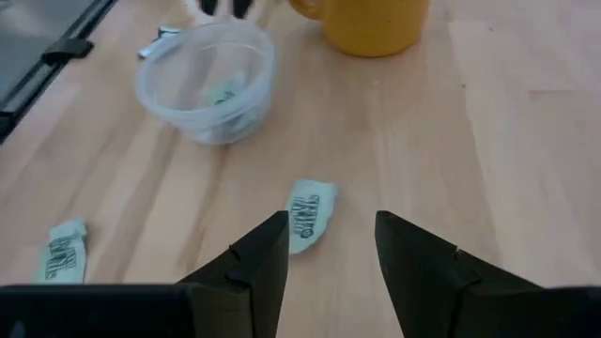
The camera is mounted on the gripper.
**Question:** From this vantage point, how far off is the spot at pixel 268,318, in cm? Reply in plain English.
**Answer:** Seen from the camera, the spot at pixel 268,318 lies at a depth of 7.4 centimetres.

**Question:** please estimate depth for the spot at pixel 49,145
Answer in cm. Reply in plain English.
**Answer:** The distance between the lens and the spot at pixel 49,145 is 27.7 centimetres.

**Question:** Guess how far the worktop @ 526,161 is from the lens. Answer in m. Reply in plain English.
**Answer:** The worktop @ 526,161 lies at roughly 0.206 metres from the camera.

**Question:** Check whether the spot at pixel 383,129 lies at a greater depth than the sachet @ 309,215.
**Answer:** Yes

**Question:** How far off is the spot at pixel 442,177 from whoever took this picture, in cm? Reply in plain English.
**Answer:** The spot at pixel 442,177 appears at a camera distance of 20.8 centimetres.

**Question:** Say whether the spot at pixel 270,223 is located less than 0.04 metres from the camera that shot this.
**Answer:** No

